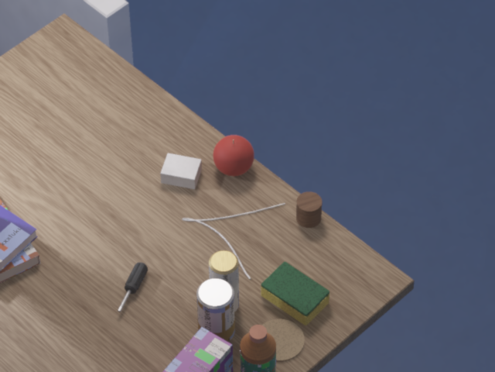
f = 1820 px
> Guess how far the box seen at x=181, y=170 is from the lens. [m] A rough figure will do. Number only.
3.5
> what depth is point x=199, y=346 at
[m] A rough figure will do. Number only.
3.2
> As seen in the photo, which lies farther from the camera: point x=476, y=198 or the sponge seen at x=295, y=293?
point x=476, y=198
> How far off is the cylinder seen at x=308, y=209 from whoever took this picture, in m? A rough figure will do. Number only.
3.4
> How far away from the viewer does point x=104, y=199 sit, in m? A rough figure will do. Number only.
3.5
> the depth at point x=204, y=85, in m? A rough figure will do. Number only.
5.0
